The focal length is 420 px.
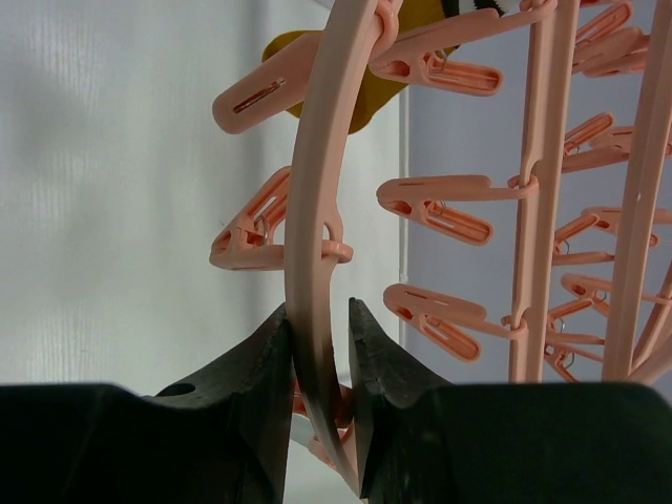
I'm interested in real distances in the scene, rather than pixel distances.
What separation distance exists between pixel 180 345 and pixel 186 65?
0.950 feet

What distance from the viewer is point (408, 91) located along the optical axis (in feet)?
2.076

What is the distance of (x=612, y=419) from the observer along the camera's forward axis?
32 millimetres

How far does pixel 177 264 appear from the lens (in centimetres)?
42.3

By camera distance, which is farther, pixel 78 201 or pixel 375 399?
pixel 78 201

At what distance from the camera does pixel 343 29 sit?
102 millimetres

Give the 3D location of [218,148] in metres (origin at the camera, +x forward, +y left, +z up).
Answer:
(0.451, 0.130, 0.116)

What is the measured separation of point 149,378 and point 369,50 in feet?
1.299

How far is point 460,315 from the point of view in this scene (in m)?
0.185

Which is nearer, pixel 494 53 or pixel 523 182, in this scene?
pixel 523 182

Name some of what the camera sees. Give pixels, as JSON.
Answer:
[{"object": "sock", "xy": [366, 100]}]

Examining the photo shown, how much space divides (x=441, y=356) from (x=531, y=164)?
0.492m

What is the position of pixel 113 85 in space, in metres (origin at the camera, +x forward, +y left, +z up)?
(0.384, 0.209, 0.158)

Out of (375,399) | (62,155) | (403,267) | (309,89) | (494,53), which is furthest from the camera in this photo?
(403,267)

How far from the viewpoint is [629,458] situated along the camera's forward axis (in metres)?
0.030

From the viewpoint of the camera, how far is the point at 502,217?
1.732 feet

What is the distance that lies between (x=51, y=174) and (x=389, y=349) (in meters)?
0.375

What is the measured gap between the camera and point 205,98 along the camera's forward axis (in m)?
0.440
